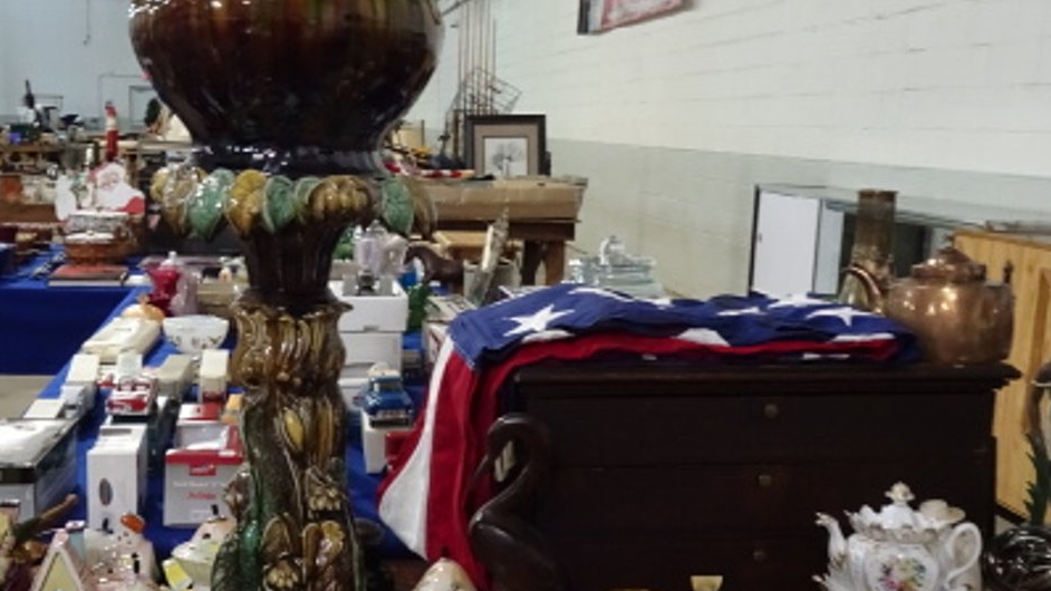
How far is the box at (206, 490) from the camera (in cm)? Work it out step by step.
Endpoints: (197, 446), (197, 527)
Real span ≈ 11.9 cm
Apparent span = 527 - 446 = 81 px
Focal length ≈ 1170 px
Distance = focal length · real span / apparent span = 1170 · 11.9 / 81 = 171.9 cm
